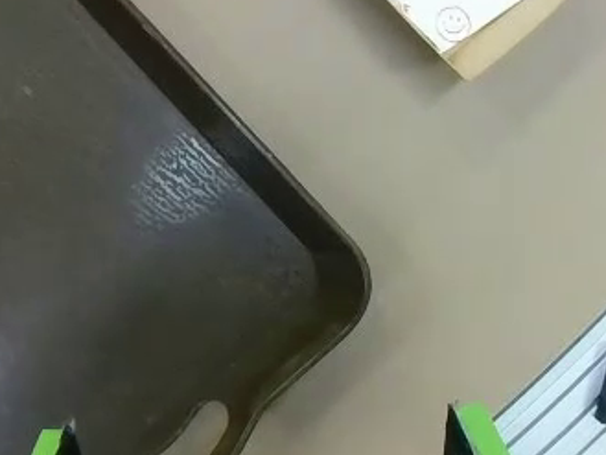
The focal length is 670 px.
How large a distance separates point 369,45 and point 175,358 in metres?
0.18

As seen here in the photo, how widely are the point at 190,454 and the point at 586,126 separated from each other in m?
0.27

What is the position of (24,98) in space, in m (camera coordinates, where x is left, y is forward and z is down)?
(0.134, 0.299, -0.062)

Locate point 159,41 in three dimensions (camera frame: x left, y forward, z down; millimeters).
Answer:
(63, 280, -81)

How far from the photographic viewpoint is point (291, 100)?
1.037 feet

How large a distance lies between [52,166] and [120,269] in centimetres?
6.0

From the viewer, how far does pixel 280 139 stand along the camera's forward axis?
318 mm

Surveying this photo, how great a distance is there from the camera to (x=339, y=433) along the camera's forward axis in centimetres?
34.1

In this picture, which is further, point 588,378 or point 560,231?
point 588,378

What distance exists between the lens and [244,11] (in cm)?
30.8

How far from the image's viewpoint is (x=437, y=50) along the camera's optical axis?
316 mm

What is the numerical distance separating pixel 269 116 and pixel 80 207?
0.10 meters

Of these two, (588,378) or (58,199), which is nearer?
(58,199)

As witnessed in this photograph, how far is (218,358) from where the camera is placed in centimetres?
32.8

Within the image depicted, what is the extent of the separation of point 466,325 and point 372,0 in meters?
0.17

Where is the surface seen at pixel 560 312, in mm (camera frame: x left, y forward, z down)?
(-141, 344, 46)

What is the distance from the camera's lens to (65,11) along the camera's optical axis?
294mm

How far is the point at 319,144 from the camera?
32.0 centimetres

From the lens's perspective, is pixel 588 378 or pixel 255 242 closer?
pixel 255 242

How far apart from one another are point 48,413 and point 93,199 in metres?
0.12

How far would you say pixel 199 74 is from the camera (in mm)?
283
